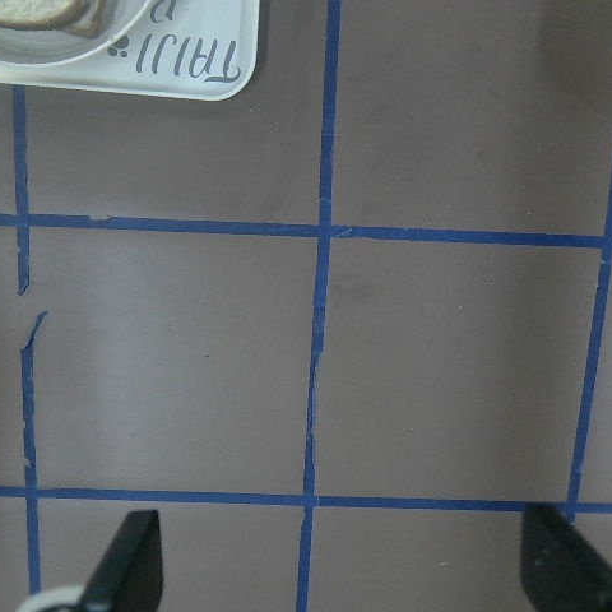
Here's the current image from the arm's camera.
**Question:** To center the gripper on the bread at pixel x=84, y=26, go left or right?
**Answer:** For alignment with the bread at pixel x=84, y=26, the direction of travel is left.

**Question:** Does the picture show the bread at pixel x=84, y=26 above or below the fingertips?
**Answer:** The bread at pixel x=84, y=26 appears above the fingertips in the picture.

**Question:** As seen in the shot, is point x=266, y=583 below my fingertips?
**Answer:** Yes.

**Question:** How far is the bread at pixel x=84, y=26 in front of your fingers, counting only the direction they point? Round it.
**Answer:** The approach depth from the fingertips to the bread at pixel x=84, y=26 is about 12 inches.

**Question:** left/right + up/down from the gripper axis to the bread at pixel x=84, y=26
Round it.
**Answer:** The in-plane displacement from the gripper axis to the bread at pixel x=84, y=26 amounts to 7 inches left and 9 inches up.

